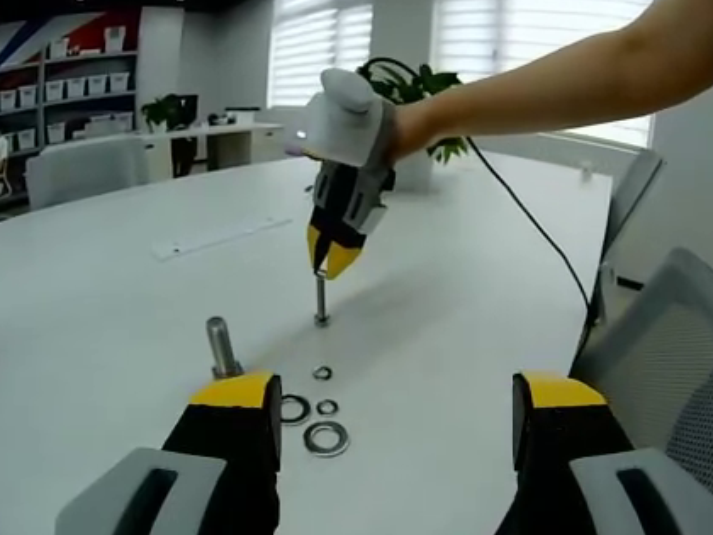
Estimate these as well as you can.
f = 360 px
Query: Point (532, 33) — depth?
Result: Approximately 184.1 centimetres.
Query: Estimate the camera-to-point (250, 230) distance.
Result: Close to 67.7 centimetres.
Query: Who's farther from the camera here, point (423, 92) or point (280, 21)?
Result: Point (280, 21), by depth.
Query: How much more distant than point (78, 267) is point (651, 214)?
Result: The gap is 116.6 centimetres.
